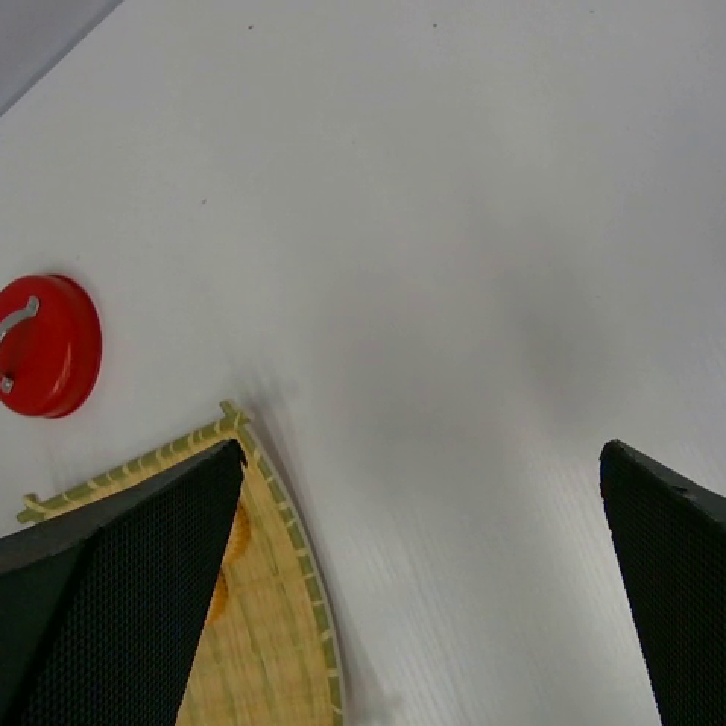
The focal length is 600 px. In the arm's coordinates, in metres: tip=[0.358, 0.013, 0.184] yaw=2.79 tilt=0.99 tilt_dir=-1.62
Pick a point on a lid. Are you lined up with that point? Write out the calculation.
Lid: pixel (41, 333)
Spot straight below the gripper: (556, 426)
Error right in the picture ≈ -0.363 m
Error up in the picture ≈ 0.057 m
Picture right, in the arm's axes = (cos(yaw), sin(yaw)) = (cos(2.79), sin(2.79)) = (-0.939, 0.344)
Picture up, in the arm's axes = (-sin(yaw), cos(yaw)) = (-0.344, -0.939)
Move = error right × picture right + error up × picture up = -0.363 × (-0.939, 0.344) + 0.057 × (-0.344, -0.939) = (0.321, -0.178) m
Goal = tip + move = (0.358, 0.013) + (0.321, -0.178) = (0.679, -0.165) m
Length of the move = √(0.321² + (-0.178)²) = 0.367 m
Lined up (within 0.02 m)? 0.367 ≥ 0.02, so no
